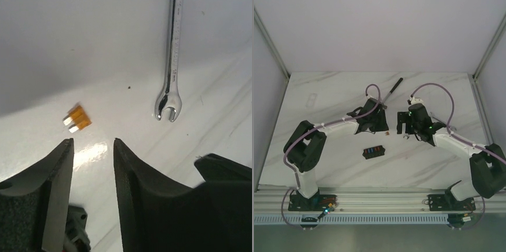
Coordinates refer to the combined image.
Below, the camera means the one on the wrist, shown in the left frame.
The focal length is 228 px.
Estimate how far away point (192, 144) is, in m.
0.267
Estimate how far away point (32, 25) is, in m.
0.158
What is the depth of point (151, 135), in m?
0.234
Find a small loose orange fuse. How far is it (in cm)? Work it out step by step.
Pixel: (77, 119)
Edges: (66, 125), (86, 112)
Apparent size = √((86 − 66)² + (125 − 112)²) = 24 px
Actual size ≈ 2.0 cm
Depth = focal length × actual size ÷ apparent size = 228 × 2.0 ÷ 24 = 19.0 cm
